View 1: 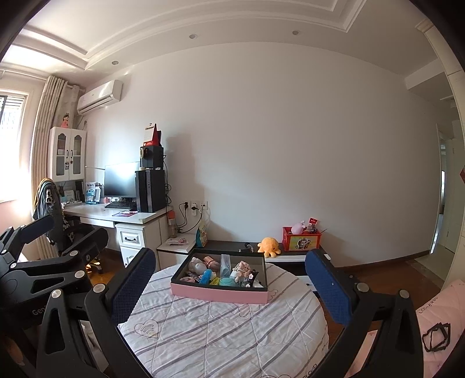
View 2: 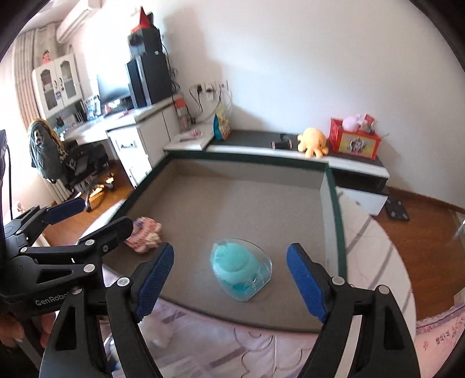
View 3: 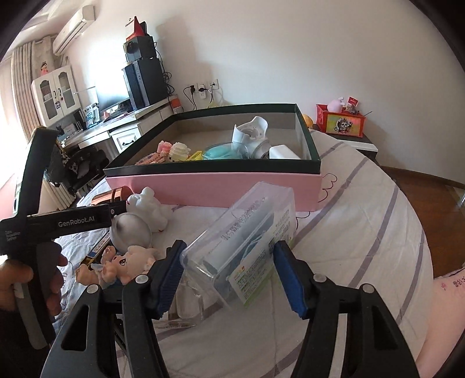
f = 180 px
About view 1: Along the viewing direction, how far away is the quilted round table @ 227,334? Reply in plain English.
Roughly 0.32 metres.
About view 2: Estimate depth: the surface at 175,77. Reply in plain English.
1.08 metres.
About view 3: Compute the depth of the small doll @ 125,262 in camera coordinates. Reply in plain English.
It's about 0.12 metres away.
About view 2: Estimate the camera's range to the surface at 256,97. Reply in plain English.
Somewhere near 1.06 metres.
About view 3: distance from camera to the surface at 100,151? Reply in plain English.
I'd say 1.48 metres.
